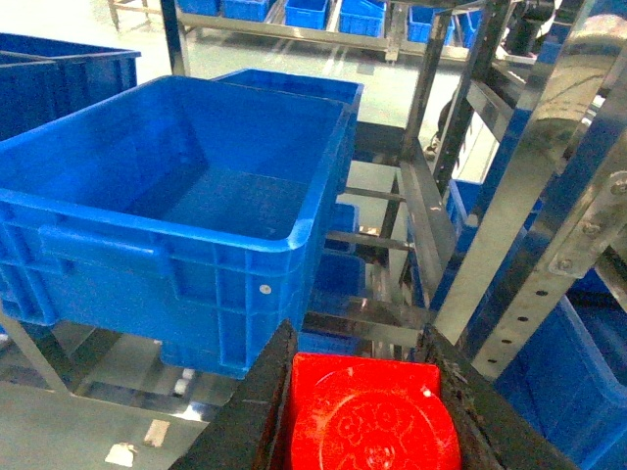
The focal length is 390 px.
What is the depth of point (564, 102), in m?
0.277
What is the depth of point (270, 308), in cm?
33.2
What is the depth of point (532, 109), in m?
0.285
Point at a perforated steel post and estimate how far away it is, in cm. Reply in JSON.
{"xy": [579, 254], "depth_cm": 39.8}
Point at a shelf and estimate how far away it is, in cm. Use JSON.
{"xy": [528, 195], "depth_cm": 32.8}
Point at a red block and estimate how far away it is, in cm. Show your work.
Location: (369, 416)
Opposite edges: (288, 411), (448, 411)
Size in pixels = 448 - 288 = 160 px
Physical size ~ 3.1 cm
Distance = focal length * physical size / size in pixels = 390 * 3.1 / 160 = 7.6 cm
